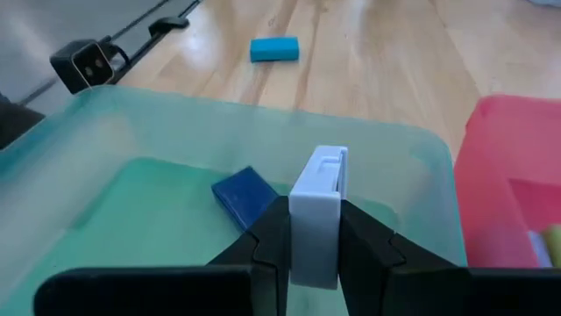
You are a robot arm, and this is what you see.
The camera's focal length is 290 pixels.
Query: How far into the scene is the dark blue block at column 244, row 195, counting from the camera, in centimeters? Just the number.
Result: 20.4
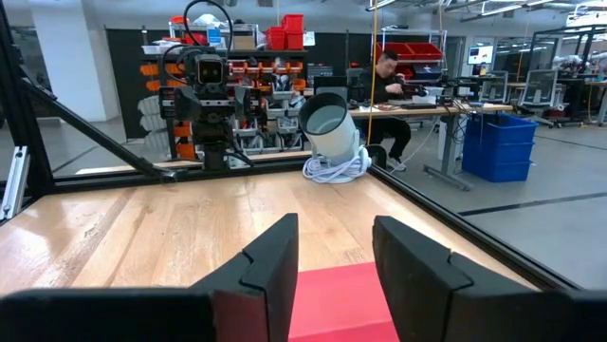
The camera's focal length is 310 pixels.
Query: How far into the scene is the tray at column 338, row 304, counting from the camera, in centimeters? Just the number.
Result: 33.5
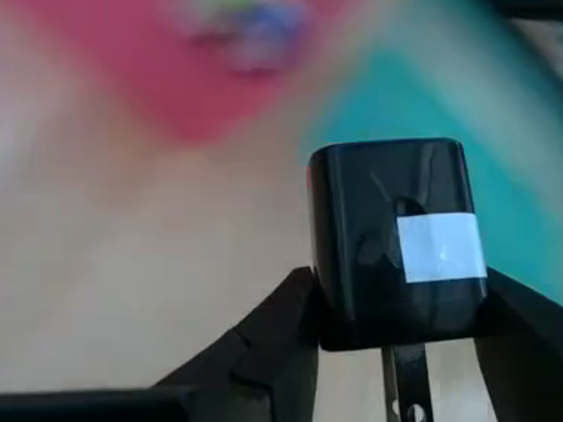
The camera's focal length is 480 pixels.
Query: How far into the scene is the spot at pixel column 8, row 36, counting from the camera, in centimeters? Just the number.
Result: 21.4
